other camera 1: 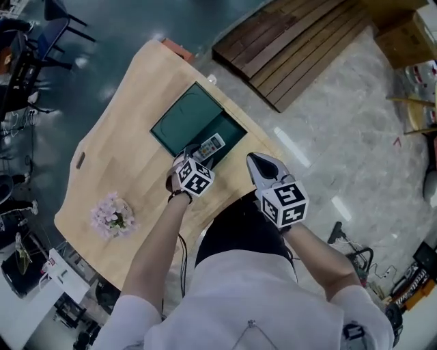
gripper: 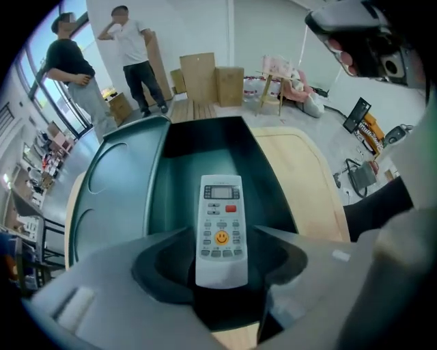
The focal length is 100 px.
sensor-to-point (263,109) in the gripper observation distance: 168cm
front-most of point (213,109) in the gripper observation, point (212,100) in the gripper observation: point (213,109) in the gripper observation
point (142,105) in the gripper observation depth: 108cm
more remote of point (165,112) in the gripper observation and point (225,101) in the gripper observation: point (225,101) in the gripper observation
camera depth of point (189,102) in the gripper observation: 155cm
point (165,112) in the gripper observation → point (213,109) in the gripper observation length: 76cm
